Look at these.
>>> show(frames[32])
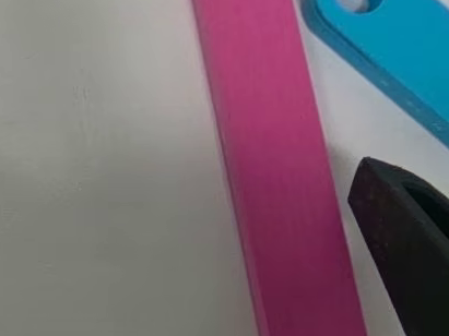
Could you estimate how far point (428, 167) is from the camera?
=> The depth of point (428, 167) is 15.6 centimetres.
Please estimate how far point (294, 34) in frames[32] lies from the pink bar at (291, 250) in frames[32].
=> The pink bar at (291, 250) in frames[32] lies at a distance from point (294, 34) in frames[32] of about 4.3 centimetres.
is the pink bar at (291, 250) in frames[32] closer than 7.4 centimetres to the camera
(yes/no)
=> No.
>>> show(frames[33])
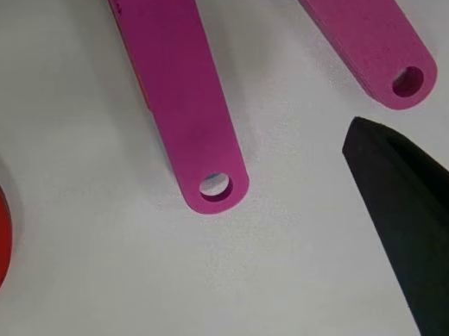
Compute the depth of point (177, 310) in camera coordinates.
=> From where the picture was taken, point (177, 310) is about 19.7 centimetres away.
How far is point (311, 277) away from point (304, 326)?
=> distance from point (311, 277) to point (304, 326) is roughly 2.2 centimetres
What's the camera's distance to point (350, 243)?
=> The camera is separated from point (350, 243) by 20.4 centimetres.
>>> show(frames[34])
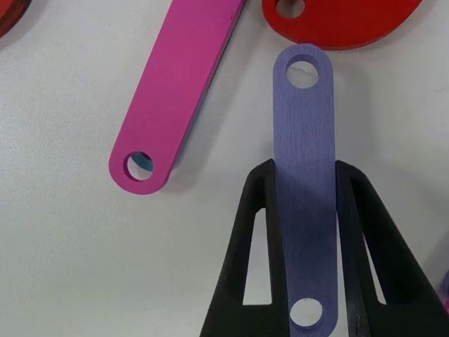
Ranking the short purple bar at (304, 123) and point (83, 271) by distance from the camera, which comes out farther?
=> Comparing point (83, 271) and the short purple bar at (304, 123), the more distant object is point (83, 271).
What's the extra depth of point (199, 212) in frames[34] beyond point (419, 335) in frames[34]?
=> The camera's distance to point (199, 212) in frames[34] is greater than its distance to point (419, 335) in frames[34] by 8.1 centimetres.
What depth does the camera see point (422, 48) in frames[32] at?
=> The picture puts point (422, 48) in frames[32] at a depth of 15.4 centimetres.
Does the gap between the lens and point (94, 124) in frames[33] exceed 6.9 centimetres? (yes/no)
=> Yes.
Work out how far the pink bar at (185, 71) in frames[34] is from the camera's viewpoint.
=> The picture puts the pink bar at (185, 71) in frames[34] at a depth of 13.5 centimetres.
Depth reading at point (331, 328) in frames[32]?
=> Relative to the camera, point (331, 328) in frames[32] sits at a depth of 14.0 centimetres.
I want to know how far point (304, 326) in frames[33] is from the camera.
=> Point (304, 326) in frames[33] has a depth from the camera of 21.6 centimetres.
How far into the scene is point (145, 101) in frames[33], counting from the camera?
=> From where the picture was taken, point (145, 101) in frames[33] is about 15.2 centimetres away.
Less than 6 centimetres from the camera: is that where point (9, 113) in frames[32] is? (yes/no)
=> No.
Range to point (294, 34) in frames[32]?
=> Along the camera's viewing axis, point (294, 34) in frames[32] is 15.0 centimetres out.
